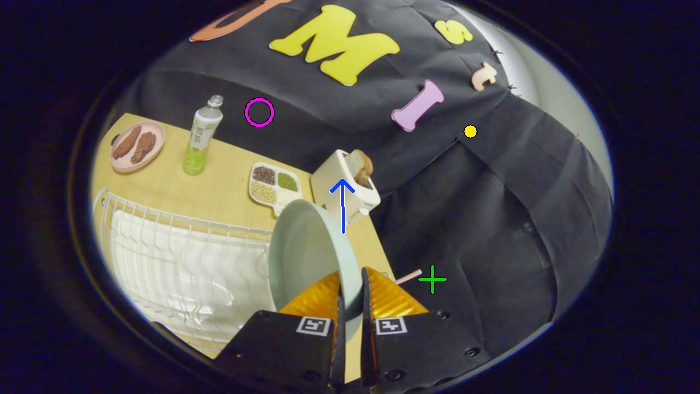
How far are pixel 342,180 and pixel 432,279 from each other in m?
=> The real-world distance between pixel 342,180 and pixel 432,279 is approximately 0.72 m.
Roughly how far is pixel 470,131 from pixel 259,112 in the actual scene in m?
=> The real-world distance between pixel 470,131 and pixel 259,112 is approximately 1.06 m.
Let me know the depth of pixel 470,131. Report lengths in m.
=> Seen from the camera, pixel 470,131 lies at a depth of 0.78 m.
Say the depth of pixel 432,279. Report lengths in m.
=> In this image, the depth of pixel 432,279 is roughly 0.75 m.
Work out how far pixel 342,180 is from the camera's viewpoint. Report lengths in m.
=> The depth of pixel 342,180 is 0.48 m.
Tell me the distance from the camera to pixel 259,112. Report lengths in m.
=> By my estimate, pixel 259,112 is 0.45 m from the camera.
